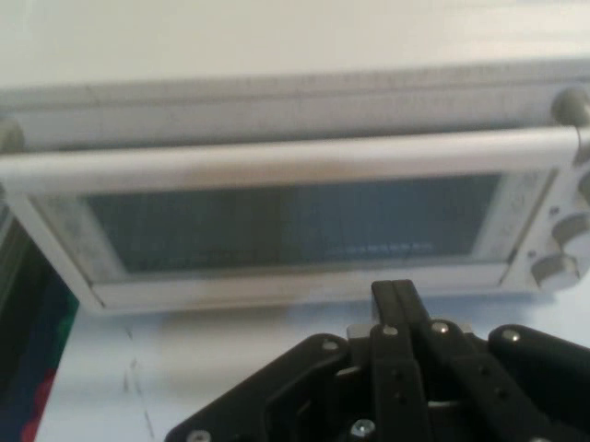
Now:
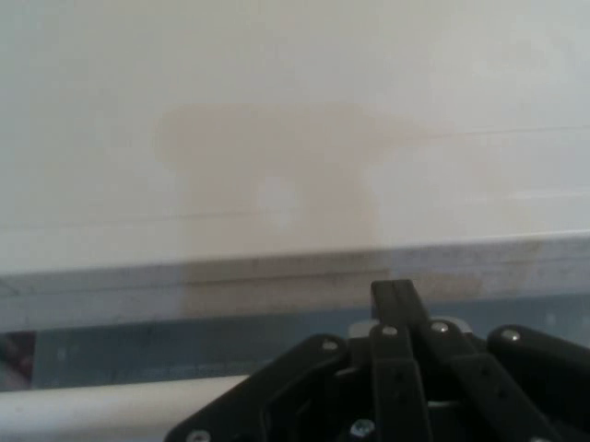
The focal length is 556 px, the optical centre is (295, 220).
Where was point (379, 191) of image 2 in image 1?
[329, 43]
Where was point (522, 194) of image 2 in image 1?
[420, 45]
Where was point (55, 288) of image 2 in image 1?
[122, 98]
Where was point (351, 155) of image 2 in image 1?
[313, 24]
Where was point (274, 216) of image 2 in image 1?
[261, 56]
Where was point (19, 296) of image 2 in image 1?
[99, 104]
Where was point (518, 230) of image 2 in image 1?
[415, 63]
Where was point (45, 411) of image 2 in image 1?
[117, 159]
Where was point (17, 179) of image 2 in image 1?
[98, 35]
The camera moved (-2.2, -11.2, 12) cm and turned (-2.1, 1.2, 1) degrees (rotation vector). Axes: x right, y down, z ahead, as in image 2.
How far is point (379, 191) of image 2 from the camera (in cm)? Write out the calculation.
In image 1: (329, 43)
Lens distortion: small
Corrected for the turn = (329, 43) rotated by (2.1, -1.2, -1) degrees = (314, 20)
Disparity in y = 20 - 191 = -171 px
Pixels from centre = 20 - 220 = -200 px
Depth = (focal length · move down - pixels from centre · move ahead) / disparity = (556 · (-11.2) - (-200) · 12) / (-171) = (-6227.2 - (-2400)) / (-171) = -3827.2 / (-171) = 22.4 cm
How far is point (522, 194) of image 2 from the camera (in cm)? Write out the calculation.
In image 1: (420, 45)
Lens distortion: small
Corrected for the turn = (420, 45) rotated by (2.1, -1.2, -1) degrees = (406, 21)
Disparity in y = 21 - 194 = -173 px
Pixels from centre = 21 - 220 = -199 px
Depth = (focal length · move down - pixels from centre · move ahead) / disparity = (556 · (-11.2) - (-199) · 12) / (-173) = (-6227.2 - (-2388)) / (-173) = -3839.2 / (-173) = 22.2 cm
